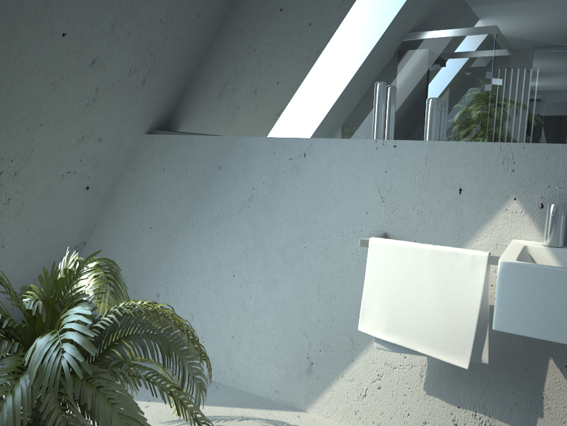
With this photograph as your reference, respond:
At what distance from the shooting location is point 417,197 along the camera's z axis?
1.91 meters

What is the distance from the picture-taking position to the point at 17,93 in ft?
6.18

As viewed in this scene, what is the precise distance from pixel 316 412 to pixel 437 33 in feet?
5.49

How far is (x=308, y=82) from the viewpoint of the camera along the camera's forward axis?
222cm

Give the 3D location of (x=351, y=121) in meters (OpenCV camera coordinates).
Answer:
(0.29, -0.39, 2.13)

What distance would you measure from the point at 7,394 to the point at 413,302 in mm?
1253

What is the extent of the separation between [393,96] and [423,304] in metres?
0.85

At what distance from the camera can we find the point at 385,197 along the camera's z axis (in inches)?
77.6

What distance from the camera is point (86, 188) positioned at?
256 centimetres

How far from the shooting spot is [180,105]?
102 inches

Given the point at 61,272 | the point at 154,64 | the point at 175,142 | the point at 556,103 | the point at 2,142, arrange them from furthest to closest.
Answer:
the point at 175,142, the point at 154,64, the point at 2,142, the point at 556,103, the point at 61,272

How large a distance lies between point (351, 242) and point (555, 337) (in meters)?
0.87

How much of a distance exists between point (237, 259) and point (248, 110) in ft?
2.34

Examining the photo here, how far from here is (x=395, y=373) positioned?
2.03 metres

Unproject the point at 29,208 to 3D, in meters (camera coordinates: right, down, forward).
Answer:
(-1.21, -0.02, 2.36)

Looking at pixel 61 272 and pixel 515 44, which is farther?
pixel 515 44

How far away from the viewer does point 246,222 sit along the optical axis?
2.32 metres

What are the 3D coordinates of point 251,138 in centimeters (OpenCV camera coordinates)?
(-15, -34, 226)

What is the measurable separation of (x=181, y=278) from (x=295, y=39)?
1.29 metres

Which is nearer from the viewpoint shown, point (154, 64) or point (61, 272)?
point (61, 272)

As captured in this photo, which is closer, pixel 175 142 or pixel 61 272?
pixel 61 272

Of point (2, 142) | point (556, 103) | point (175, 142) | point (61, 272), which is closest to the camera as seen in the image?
point (61, 272)

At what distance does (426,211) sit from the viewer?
6.21 ft
